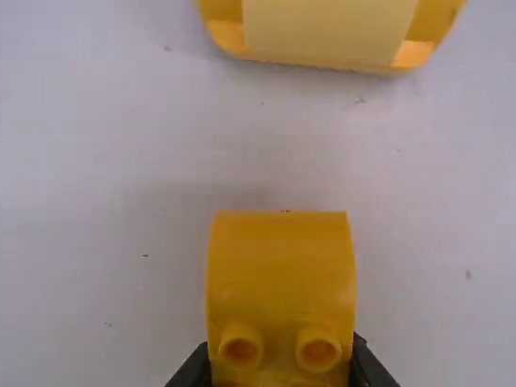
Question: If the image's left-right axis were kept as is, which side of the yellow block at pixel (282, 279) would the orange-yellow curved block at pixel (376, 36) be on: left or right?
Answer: right

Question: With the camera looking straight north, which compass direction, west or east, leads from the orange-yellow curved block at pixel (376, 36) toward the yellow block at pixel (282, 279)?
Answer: west

